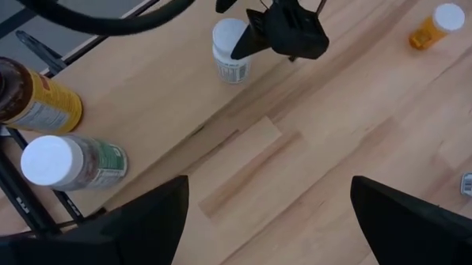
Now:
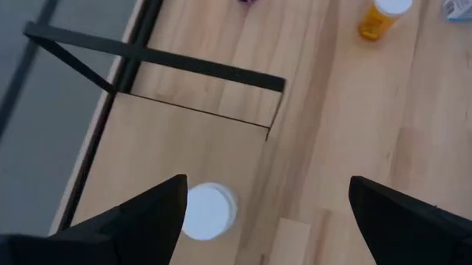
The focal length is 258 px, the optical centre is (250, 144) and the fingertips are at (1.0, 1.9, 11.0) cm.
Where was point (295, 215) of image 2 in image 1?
[277, 120]
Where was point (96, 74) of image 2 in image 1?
out of view
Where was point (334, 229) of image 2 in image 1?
[296, 147]
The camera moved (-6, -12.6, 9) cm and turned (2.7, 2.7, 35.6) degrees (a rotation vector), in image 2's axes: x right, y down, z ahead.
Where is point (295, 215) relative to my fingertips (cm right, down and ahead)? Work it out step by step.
Same point in image 1: (277, 120)
Lens distortion: small
Corrected for the turn = (277, 120) rotated by (-2.7, -2.7, -35.6) degrees = (250, 124)
Disparity in y = 124 - 215 = -91 px
Pixels from centre = 124 - 144 = -20 px
Depth = (focal length · move down - pixels from centre · move ahead) / disparity = (258 · (-12.6) - (-20) · 9) / (-91) = (-3250.8 - (-180)) / (-91) = -3070.8 / (-91) = 33.7 cm
Right of the camera = (x - centre x) · depth / focal length = (295 - 250) · 33.7 / 258 = 5.9 cm
Down from the camera = (y - centre y) · depth / focal length = (215 - 144) · 33.7 / 258 = 9.3 cm
Offset = (right, down, depth) - fingertips = (5.9, 9.3, 33.7) - (1.0, 1.9, 11.0) = (4.9, 7.4, 22.7) cm
Is that point where the fingertips would close? no
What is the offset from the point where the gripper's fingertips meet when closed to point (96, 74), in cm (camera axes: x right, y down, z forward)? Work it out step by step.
Same point in image 1: out of view, so can't triangulate
Estimated depth ≈ 27.8 cm
Right of the camera ≈ -16.9 cm
Down from the camera ≈ -7.7 cm
Offset = (right, down, depth) - fingertips = (-16.9, -7.7, 27.8) - (1.0, 1.9, 11.0) = (-17.9, -9.6, 16.8) cm
Is that point where the fingertips would close? no
